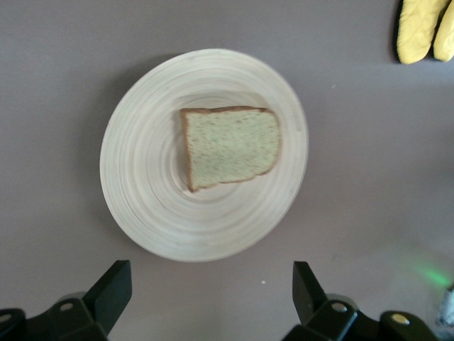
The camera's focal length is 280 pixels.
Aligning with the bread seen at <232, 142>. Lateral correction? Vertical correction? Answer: right 14 mm / up 86 mm
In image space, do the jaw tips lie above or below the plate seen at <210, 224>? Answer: below
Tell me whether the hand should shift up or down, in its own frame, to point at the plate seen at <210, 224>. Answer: down
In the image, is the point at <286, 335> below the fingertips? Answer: yes
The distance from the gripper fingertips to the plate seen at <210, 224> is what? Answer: 276 mm
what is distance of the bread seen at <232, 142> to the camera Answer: 393 mm
